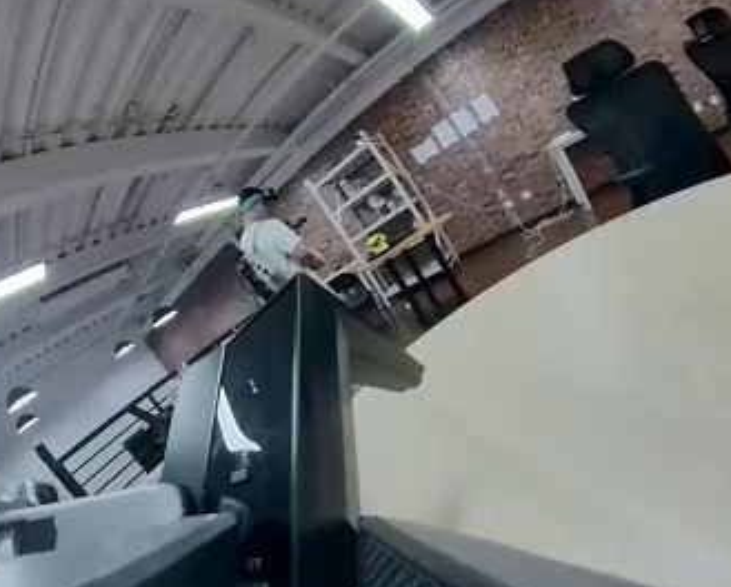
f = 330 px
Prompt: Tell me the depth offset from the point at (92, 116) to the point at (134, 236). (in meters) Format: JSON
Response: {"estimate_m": 2.04}

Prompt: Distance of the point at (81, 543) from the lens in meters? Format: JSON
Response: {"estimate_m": 0.08}

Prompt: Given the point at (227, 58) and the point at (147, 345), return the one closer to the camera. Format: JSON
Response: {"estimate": "point at (227, 58)"}

